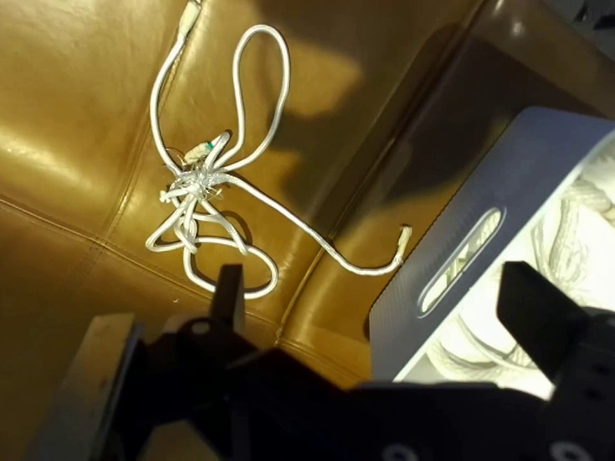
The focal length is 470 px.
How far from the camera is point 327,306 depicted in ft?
1.65

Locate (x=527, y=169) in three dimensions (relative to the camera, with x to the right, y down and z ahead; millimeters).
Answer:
(165, -46, 361)

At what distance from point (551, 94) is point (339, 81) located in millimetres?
192

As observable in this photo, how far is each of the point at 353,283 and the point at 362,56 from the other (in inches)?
8.77

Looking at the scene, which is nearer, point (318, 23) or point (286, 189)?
point (318, 23)

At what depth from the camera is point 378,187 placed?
459mm

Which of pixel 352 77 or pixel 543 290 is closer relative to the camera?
pixel 543 290

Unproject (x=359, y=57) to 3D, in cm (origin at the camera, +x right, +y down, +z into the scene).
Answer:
(4.6, -15.3, 41.7)

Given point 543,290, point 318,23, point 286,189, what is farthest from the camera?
point 286,189

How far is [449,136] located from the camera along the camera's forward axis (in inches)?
17.33

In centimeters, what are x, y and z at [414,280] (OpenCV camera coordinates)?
(9.8, 4.6, 43.5)

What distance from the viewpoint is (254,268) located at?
1.600 ft

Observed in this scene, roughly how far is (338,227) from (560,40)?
25.6cm

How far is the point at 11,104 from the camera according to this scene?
0.44 meters

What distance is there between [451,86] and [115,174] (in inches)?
12.99

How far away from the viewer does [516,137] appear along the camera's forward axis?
1.362 ft

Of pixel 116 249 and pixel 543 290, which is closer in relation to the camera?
pixel 543 290

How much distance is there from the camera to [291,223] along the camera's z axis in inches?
18.69

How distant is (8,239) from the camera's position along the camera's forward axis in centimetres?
43.1

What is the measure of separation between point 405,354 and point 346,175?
17.8 cm

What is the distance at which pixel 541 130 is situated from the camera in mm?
385

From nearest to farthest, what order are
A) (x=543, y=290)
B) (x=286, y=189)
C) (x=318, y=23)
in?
(x=543, y=290), (x=318, y=23), (x=286, y=189)

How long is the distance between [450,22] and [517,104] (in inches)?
3.84
